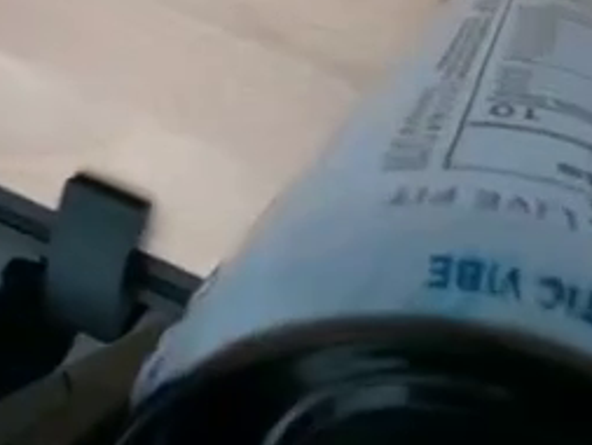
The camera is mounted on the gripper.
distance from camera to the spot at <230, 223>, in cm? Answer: Estimated at 23.8 centimetres.
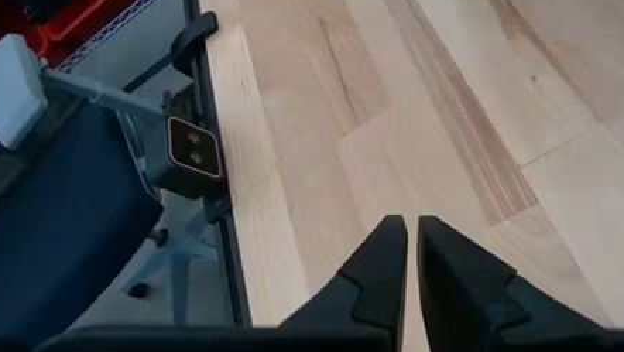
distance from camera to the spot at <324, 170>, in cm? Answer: Estimated at 30.3 centimetres.
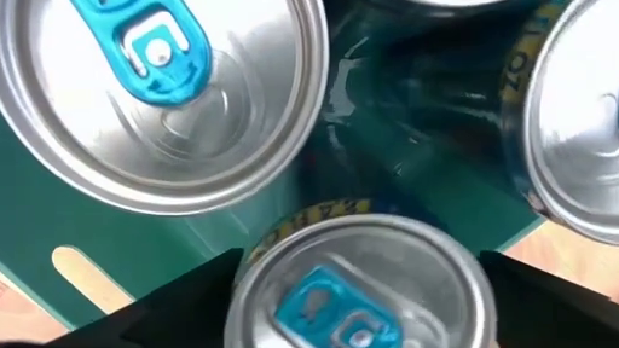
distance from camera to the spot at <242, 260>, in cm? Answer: Estimated at 9.6 centimetres.
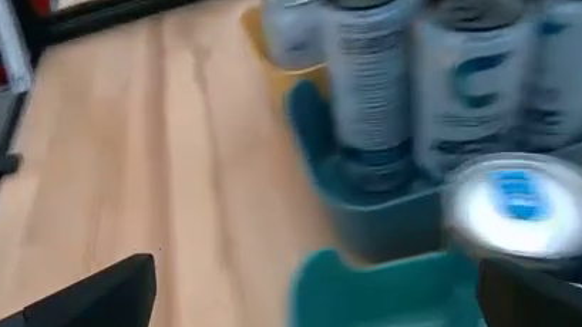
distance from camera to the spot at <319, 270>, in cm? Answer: Estimated at 24.2 centimetres.
